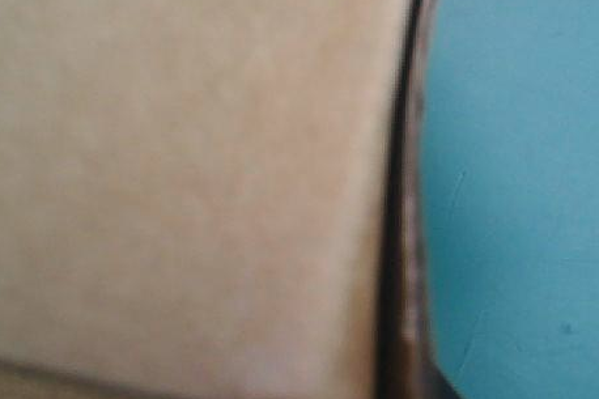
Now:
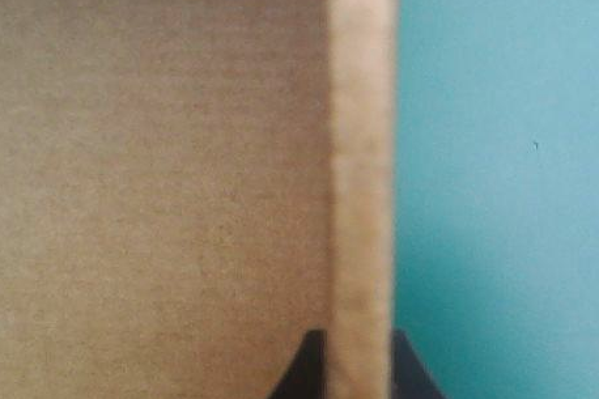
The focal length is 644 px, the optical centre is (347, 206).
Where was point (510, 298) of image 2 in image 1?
[538, 92]
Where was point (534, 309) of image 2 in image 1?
[573, 107]
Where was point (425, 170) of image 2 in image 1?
out of view
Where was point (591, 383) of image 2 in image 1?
out of view
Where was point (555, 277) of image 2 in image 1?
out of view
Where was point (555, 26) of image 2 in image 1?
out of view
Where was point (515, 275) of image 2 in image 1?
[548, 55]
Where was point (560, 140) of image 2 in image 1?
out of view
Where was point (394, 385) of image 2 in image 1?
on the gripper
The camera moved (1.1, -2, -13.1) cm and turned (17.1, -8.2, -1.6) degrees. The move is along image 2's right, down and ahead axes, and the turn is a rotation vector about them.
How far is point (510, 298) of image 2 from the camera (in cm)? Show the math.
Match in image 1: (538, 92)
Lens distortion: small
Without the rotation = (538, 92) rotated by (-17.1, 8.2, 1.6) degrees = (643, 292)
Disparity in x = 643 - 510 = 133 px
Pixels from centre = 643 - 347 = 296 px
Depth = (focal length × move right - pixels from centre × move ahead) / disparity = (644 × 1.1 - 296 × (-13.1)) / 133 = (708.4 - (-3877.6)) / 133 = 4586 / 133 = 34.5 cm
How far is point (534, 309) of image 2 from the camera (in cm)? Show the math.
Match in image 1: (573, 107)
Lens distortion: small
Without the rotation = (573, 107) rotated by (-17.1, 8.2, 1.6) degrees = (684, 309)
Disparity in x = 684 - 534 = 150 px
Pixels from centre = 684 - 347 = 337 px
Depth = (focal length × move right - pixels from centre × move ahead) / disparity = (644 × 1.1 - 337 × (-13.1)) / 150 = (708.4 - (-4414.7)) / 150 = 5123.1 / 150 = 34.2 cm
